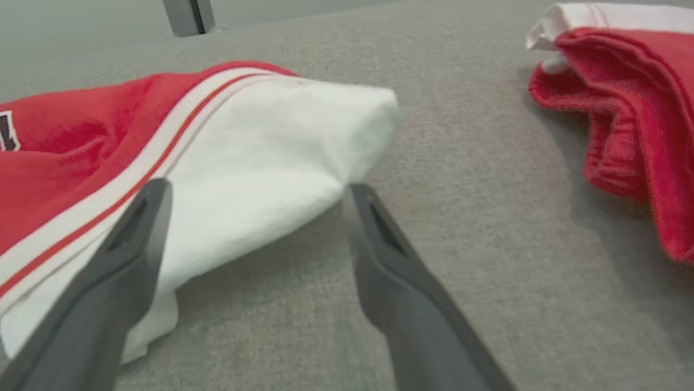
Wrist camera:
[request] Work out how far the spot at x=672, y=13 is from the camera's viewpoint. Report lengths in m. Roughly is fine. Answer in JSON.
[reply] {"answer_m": 0.20}
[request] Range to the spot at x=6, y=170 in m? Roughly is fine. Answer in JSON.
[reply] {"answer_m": 0.15}
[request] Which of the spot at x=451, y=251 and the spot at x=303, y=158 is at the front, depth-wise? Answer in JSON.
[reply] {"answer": "spot at x=303, y=158"}
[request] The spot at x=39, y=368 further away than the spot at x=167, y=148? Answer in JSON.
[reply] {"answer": false}
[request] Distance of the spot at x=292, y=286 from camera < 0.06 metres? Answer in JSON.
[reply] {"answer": false}
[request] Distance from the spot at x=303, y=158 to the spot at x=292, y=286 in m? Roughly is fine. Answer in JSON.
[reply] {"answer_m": 0.04}
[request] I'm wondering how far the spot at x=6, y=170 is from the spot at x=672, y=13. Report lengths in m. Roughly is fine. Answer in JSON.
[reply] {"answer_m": 0.28}
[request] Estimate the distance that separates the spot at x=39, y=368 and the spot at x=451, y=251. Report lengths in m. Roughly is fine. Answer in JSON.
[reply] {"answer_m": 0.13}
